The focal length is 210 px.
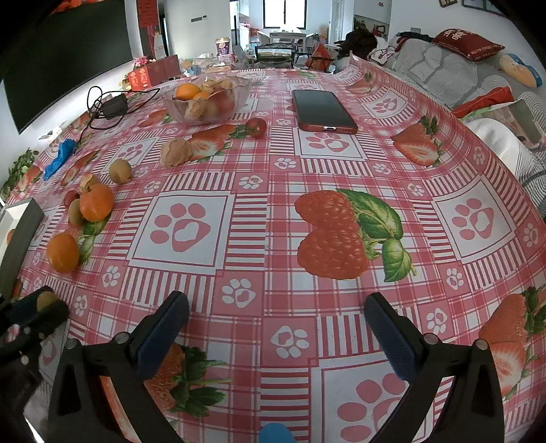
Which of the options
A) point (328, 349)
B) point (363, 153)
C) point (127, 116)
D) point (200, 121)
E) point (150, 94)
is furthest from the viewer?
point (150, 94)

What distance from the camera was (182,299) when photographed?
0.10m

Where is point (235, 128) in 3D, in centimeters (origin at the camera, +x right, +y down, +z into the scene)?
(-4.7, -12.5, 22.8)

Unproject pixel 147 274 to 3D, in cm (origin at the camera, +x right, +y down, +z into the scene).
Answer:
(-8.3, 2.7, 11.9)

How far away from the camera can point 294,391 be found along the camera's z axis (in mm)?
83

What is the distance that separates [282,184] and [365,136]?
0.14 metres

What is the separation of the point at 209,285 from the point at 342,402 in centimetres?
10.1

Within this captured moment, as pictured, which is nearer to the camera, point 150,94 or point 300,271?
point 300,271

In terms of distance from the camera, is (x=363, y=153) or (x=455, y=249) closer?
(x=455, y=249)

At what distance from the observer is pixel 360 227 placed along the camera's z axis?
0.14 m

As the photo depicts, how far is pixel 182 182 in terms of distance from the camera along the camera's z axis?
171mm

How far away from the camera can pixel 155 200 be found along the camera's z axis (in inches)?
6.24

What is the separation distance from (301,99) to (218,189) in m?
0.21

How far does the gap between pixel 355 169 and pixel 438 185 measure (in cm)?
9.3

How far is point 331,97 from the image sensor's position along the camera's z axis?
0.28m

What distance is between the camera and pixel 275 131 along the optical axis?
224 mm

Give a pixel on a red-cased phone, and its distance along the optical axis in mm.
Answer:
(322, 111), 245 mm

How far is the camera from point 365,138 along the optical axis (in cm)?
22.0
